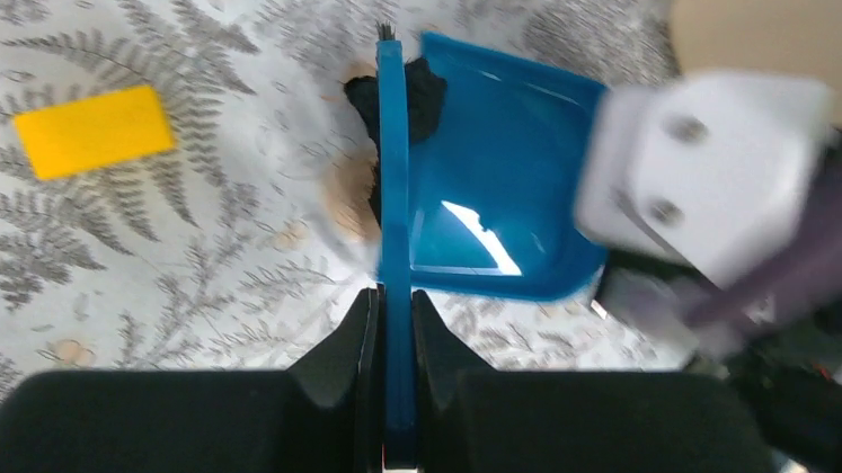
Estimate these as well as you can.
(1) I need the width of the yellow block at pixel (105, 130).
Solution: 1.0in.
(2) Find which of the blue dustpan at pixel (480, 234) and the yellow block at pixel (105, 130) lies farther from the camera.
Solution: The blue dustpan.
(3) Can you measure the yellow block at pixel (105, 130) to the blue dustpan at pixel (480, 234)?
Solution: 7.0in.
